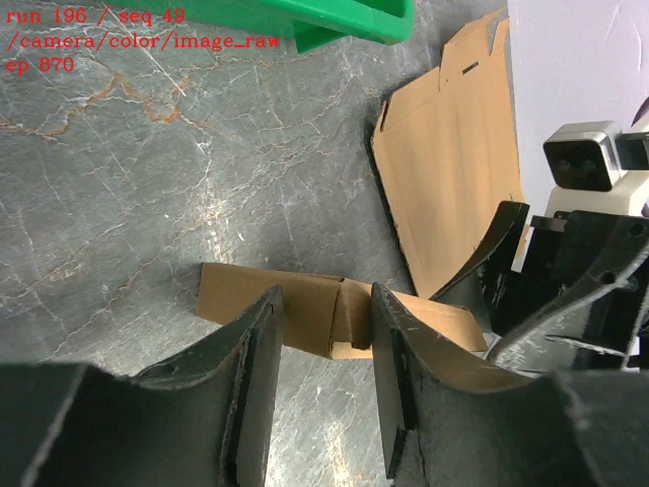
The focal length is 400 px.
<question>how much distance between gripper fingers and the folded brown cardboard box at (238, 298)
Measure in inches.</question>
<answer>1.7</answer>
